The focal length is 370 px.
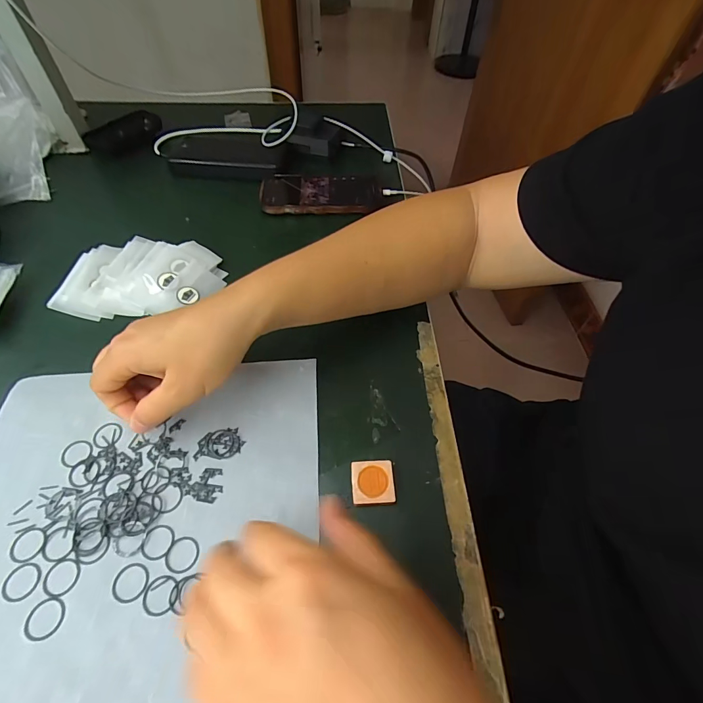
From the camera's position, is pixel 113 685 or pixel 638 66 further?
pixel 638 66

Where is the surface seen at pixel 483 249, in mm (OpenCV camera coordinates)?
(109, -84, 305)

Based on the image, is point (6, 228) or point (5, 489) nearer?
point (5, 489)

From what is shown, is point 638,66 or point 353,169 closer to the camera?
point 353,169

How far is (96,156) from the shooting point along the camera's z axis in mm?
520

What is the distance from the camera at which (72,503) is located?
0.838 feet

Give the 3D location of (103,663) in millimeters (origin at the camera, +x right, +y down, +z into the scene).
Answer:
(-137, 173, 205)

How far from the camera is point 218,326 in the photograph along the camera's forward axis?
0.785 feet

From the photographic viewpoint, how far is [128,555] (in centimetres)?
23.7

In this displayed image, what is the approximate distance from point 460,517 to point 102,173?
0.617m

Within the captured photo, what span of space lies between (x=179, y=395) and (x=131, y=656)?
0.481 ft

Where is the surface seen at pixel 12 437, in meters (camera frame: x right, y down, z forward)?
(-0.258, 0.066, 0.281)

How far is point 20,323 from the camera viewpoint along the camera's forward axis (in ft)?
1.188

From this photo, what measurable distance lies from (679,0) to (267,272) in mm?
1071

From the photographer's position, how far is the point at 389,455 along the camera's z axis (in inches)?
11.00

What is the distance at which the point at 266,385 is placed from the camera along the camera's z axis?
0.310 m

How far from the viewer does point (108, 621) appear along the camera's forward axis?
0.712 feet

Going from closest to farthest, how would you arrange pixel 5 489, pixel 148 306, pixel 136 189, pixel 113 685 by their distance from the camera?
pixel 113 685
pixel 5 489
pixel 148 306
pixel 136 189

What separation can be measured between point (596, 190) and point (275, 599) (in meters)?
0.289

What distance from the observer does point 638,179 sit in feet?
0.755

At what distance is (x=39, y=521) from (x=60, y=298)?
20.3cm

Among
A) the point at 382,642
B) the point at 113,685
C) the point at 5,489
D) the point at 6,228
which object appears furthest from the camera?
the point at 6,228

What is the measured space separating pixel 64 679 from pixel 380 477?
20.6cm
